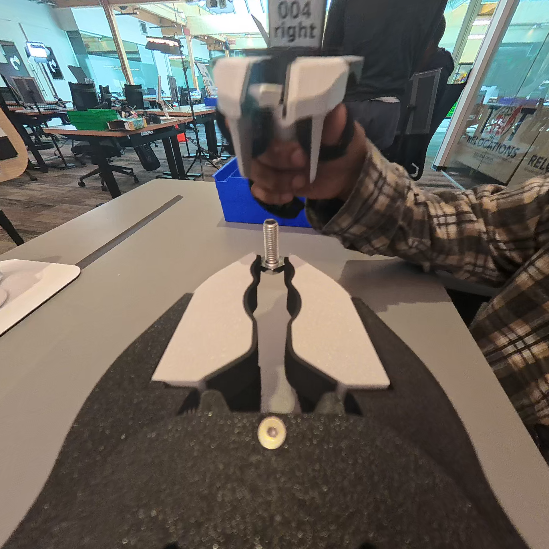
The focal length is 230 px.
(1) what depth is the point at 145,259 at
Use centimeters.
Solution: The z-distance from the camera to the point at 145,259 is 40.8 centimeters.
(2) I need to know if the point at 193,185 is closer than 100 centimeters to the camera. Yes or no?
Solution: yes
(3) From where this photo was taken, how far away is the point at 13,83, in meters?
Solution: The distance between the lens and the point at 13,83 is 2.987 meters.
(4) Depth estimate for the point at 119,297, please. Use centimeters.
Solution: Along the camera's viewing axis, the point at 119,297 is 33.3 centimeters out.
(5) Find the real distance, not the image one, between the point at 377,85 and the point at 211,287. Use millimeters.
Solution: The point at 377,85 and the point at 211,287 are 1199 millimeters apart.
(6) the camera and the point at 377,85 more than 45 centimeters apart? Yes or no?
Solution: yes
